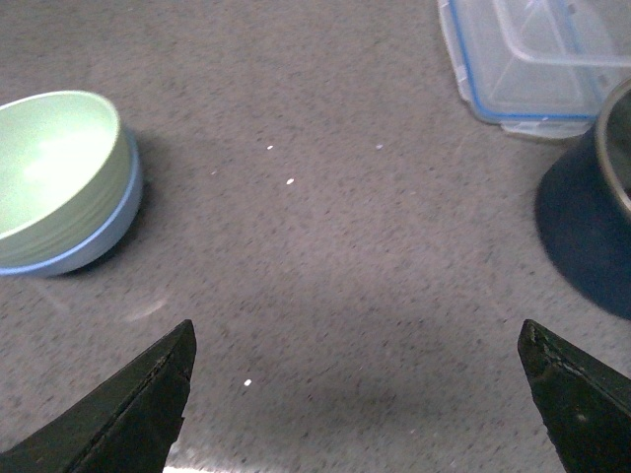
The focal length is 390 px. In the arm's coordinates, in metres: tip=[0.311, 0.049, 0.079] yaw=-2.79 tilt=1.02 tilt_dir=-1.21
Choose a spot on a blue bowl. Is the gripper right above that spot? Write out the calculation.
Blue bowl: pixel (110, 232)
Where the gripper would land: (325, 403)
Gap right in the image ≈ -0.136 m
Gap up in the image ≈ 0.090 m
Image right, in the arm's axes = (cos(yaw), sin(yaw)) = (cos(-2.79), sin(-2.79)) = (-0.939, -0.344)
Image up, in the arm's axes = (-sin(yaw), cos(yaw)) = (0.344, -0.939)
Move = gap right · image right + gap up · image up = -0.136 · (-0.939, -0.344) + 0.090 · (0.344, -0.939) = (0.159, -0.038) m
Goal = tip + move = (0.311, 0.049) + (0.159, -0.038) = (0.470, 0.011) m
Length of the move = √(0.159² + (-0.038)²) = 0.163 m
Lined up (within 0.02 m)? 0.163 ≥ 0.02, so no
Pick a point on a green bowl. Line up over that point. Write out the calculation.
Green bowl: pixel (64, 148)
Where the gripper would land: (325, 403)
Gap right in the image ≈ -0.196 m
Gap up in the image ≈ 0.167 m
Image right, in the arm's axes = (cos(yaw), sin(yaw)) = (cos(-2.79), sin(-2.79)) = (-0.939, -0.344)
Image up, in the arm's axes = (-sin(yaw), cos(yaw)) = (0.344, -0.939)
Move = gap right · image right + gap up · image up = -0.196 · (-0.939, -0.344) + 0.167 · (0.344, -0.939) = (0.241, -0.089) m
Goal = tip + move = (0.311, 0.049) + (0.241, -0.089) = (0.552, -0.040) m
Length of the move = √(0.241² + (-0.089)²) = 0.257 m
Lined up before the move (within 0.02 m)? 0.257 ≥ 0.02, so no
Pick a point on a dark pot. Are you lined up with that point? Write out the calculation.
Dark pot: pixel (584, 204)
Where the gripper would land: (325, 403)
Gap right in the image ≈ 0.167 m
Gap up in the image ≈ 0.118 m
Image right, in the arm's axes = (cos(yaw), sin(yaw)) = (cos(-2.79), sin(-2.79)) = (-0.939, -0.344)
Image up, in the arm's axes = (-sin(yaw), cos(yaw)) = (0.344, -0.939)
Move = gap right · image right + gap up · image up = 0.167 · (-0.939, -0.344) + 0.118 · (0.344, -0.939) = (-0.116, -0.168) m
Goal = tip + move = (0.311, 0.049) + (-0.116, -0.168) = (0.195, -0.119) m
Length of the move = √((-0.116)² + (-0.168)²) = 0.204 m
Lined up (within 0.02 m)? 0.204 ≥ 0.02, so no
